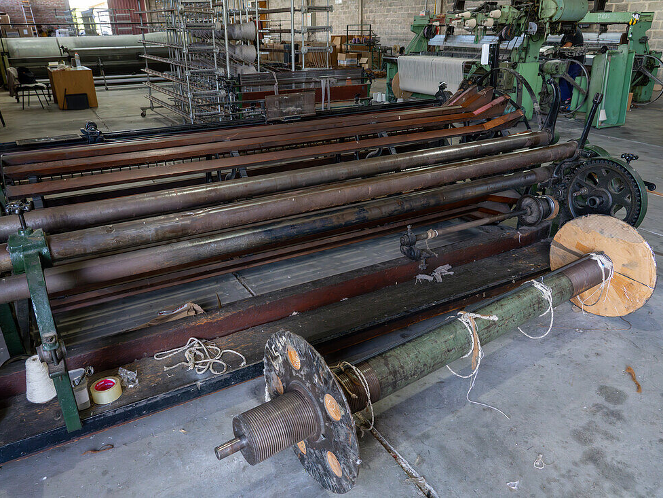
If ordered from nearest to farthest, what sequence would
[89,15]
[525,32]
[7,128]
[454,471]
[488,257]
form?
[454,471] < [488,257] < [525,32] < [7,128] < [89,15]

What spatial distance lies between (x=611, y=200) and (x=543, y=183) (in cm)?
46

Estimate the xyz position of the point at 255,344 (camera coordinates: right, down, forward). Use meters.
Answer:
(-0.32, 0.40, 1.97)

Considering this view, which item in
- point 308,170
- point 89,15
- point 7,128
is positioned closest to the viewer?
point 308,170

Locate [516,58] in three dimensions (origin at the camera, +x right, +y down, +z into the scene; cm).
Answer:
(244, -251, 626)

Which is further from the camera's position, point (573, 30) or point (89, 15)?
point (89, 15)

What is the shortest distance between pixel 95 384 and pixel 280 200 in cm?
101

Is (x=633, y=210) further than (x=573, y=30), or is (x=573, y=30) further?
(x=573, y=30)

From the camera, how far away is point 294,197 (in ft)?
6.77

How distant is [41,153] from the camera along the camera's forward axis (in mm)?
2416

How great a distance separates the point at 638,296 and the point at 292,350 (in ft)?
5.83

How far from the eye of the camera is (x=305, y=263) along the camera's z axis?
3.22 meters

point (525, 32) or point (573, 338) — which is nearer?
point (573, 338)

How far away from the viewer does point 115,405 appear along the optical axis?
5.31 feet

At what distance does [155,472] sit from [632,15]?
882cm

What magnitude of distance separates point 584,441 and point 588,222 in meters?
1.09

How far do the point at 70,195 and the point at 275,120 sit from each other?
151 cm

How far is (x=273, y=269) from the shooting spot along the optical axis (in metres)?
3.15

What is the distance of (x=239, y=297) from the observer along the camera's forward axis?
2.81 meters

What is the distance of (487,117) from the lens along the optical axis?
3.50 metres

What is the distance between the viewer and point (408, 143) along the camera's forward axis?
3074 millimetres

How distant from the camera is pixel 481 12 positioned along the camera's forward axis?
6.51m

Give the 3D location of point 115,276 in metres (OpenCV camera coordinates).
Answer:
(-0.84, 0.11, 1.79)
